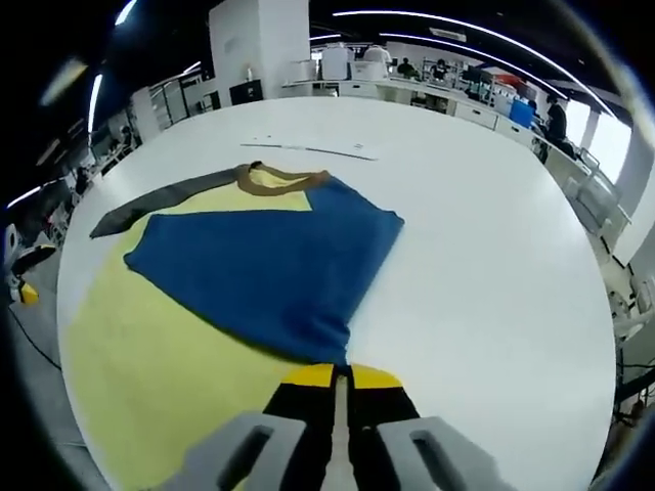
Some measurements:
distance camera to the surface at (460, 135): 0.431 m
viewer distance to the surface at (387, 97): 1.862 m
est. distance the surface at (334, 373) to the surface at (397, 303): 0.077 m
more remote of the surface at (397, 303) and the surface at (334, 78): the surface at (334, 78)
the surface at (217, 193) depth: 0.249 m
